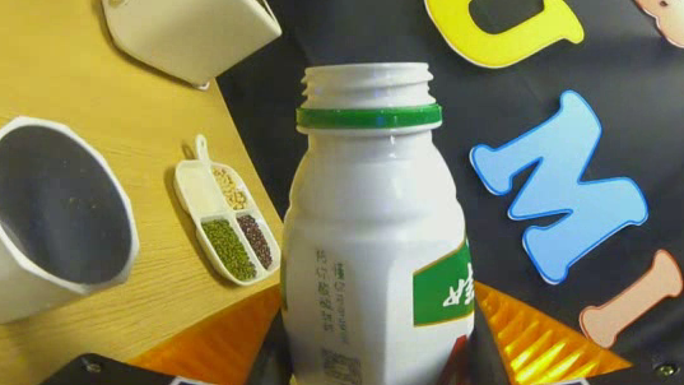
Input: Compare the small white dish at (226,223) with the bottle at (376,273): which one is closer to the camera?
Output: the bottle
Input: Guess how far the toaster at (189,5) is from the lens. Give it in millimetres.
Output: 366 millimetres
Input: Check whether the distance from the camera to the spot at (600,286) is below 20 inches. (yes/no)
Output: no
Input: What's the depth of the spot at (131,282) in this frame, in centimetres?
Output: 25.0 centimetres
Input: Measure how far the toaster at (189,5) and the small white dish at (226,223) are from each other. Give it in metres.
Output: 0.253 metres
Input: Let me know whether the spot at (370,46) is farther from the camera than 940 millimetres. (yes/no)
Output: no
